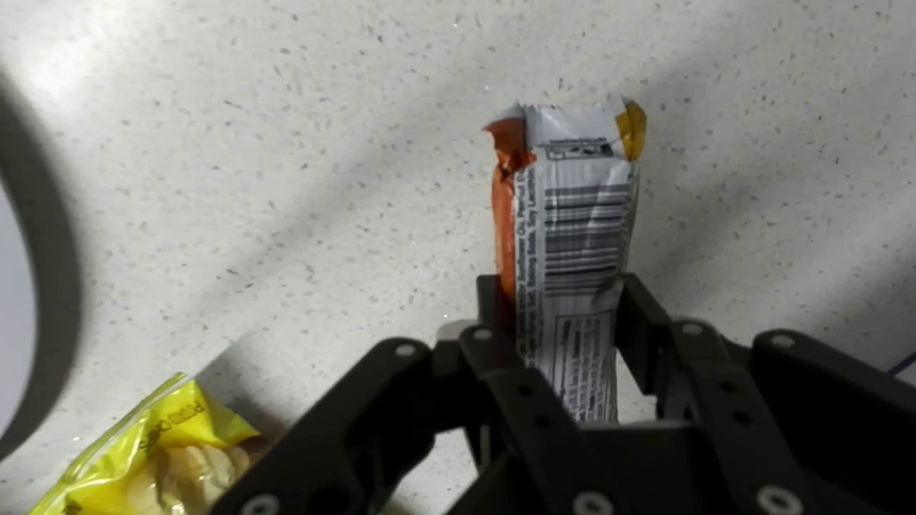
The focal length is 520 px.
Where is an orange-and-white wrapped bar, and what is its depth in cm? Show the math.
Pixel: (583, 208)
Edge pixels: (495, 249), (626, 262)
Span in pixels = √((626 - 495)² + (262 - 249)²) = 132 px
Actual span ≈ 3.7 cm
Distance from the camera = focal length × actual span / span in pixels = 520 × 3.7 / 132 = 14.6 cm
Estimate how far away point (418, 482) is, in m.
0.277
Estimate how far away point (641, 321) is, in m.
0.138
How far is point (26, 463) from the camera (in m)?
0.245
